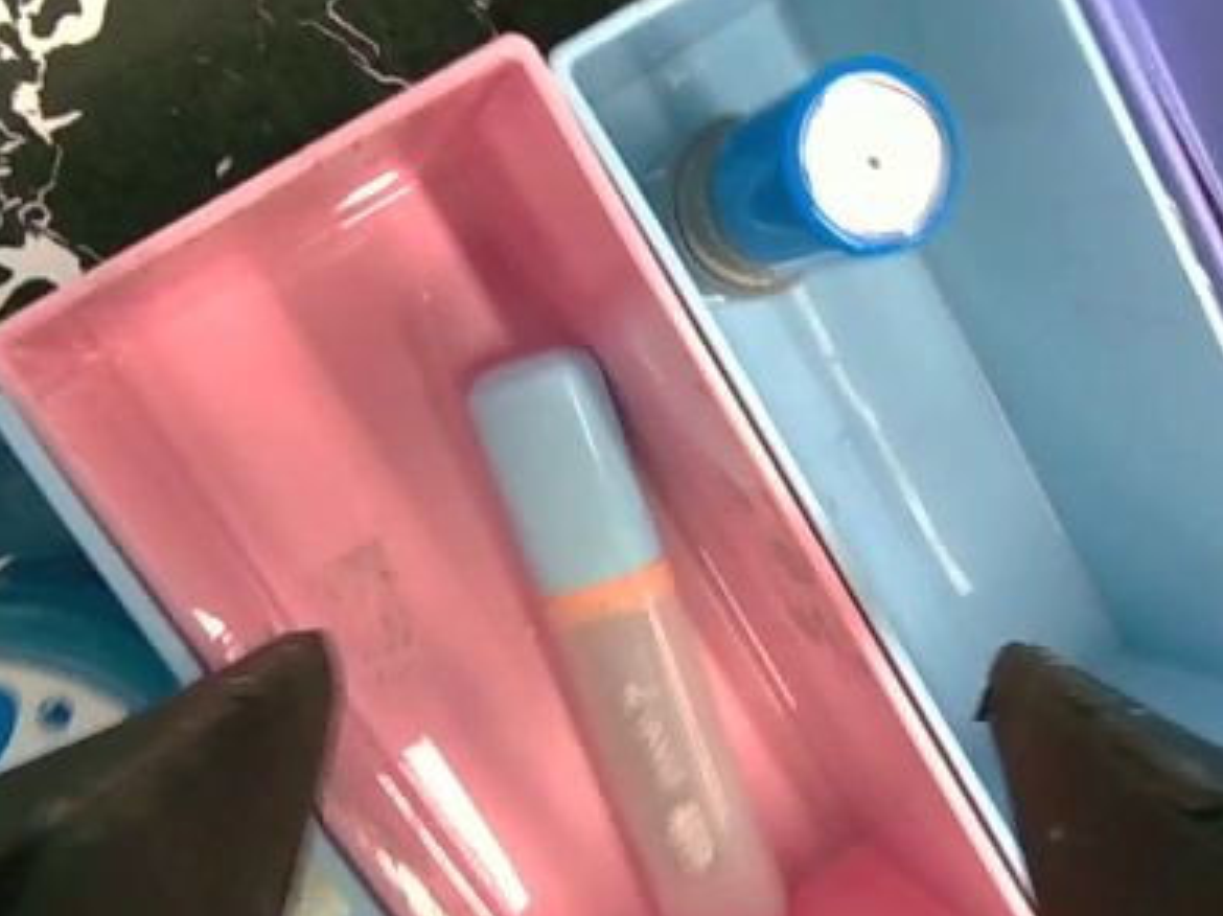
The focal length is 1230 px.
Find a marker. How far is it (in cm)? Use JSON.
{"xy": [566, 497], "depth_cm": 20.8}
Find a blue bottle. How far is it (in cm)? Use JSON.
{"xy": [826, 167], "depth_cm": 16.9}
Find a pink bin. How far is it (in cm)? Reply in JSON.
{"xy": [268, 403], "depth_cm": 20.9}
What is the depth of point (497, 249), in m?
0.214
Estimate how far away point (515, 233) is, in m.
0.203
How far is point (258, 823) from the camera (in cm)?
12.4
